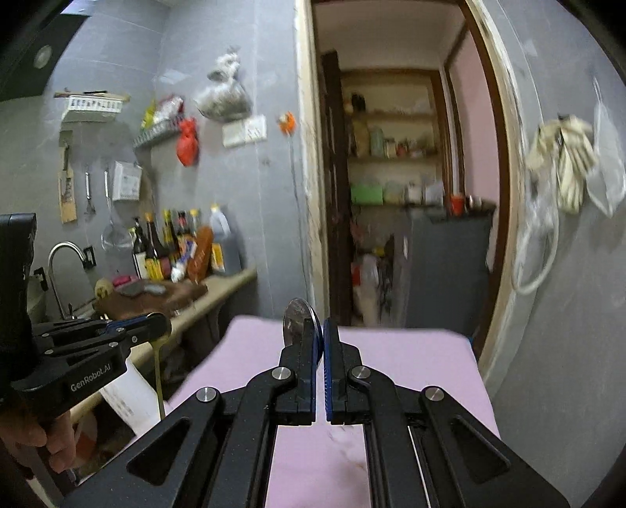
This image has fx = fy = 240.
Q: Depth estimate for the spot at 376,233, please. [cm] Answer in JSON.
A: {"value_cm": 193.1}
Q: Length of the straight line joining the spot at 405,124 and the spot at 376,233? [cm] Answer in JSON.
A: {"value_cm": 99.8}
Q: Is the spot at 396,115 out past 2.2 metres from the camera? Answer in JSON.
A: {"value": false}
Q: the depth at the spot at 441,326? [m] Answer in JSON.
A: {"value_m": 1.116}
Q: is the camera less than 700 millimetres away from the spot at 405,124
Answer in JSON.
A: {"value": false}
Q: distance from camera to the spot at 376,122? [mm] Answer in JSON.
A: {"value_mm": 1755}
